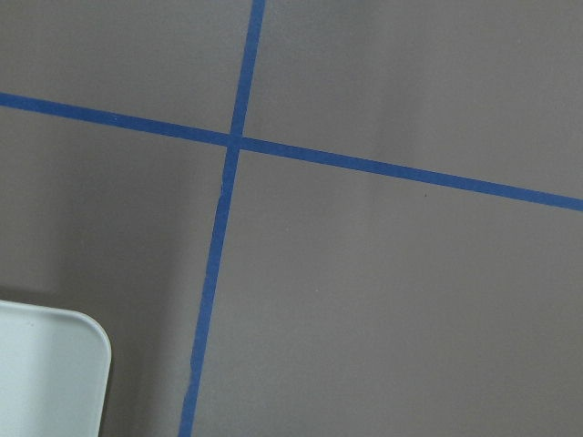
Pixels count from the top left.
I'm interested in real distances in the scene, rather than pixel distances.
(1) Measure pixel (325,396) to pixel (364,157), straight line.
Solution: 7.9in
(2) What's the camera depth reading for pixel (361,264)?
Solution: 13.8in
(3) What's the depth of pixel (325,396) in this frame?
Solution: 13.7in
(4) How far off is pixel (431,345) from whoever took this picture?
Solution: 14.1in
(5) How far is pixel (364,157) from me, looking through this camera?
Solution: 13.7in
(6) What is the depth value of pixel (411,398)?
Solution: 14.0in
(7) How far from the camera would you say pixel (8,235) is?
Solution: 12.6in
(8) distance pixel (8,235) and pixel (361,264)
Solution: 10.9in
